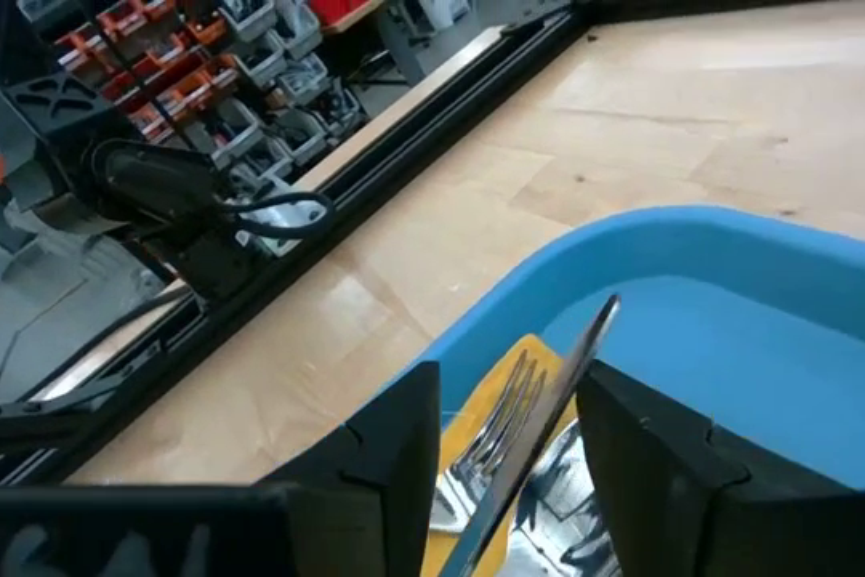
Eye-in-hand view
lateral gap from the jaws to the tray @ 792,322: 10.0cm right
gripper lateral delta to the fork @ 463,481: 0.9cm left
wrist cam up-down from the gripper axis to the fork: 6.7cm down
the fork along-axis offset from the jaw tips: 4.7cm
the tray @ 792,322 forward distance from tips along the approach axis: 6.1cm
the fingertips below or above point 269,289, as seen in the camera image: below
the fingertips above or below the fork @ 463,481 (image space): above
